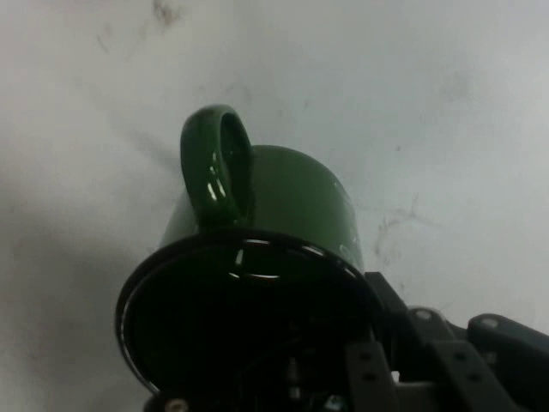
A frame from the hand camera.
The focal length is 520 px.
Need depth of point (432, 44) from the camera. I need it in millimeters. It's roughly 284 mm from the lens.
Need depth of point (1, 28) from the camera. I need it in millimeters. It's roughly 299 mm from the lens.
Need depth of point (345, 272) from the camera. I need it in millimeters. It's roughly 144 mm from the lens.
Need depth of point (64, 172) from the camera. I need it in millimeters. It's roughly 300 mm from the lens.
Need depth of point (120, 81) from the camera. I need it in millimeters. It's roughly 297 mm from the lens.
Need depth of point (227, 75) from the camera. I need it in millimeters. It's roughly 292 mm from the lens.
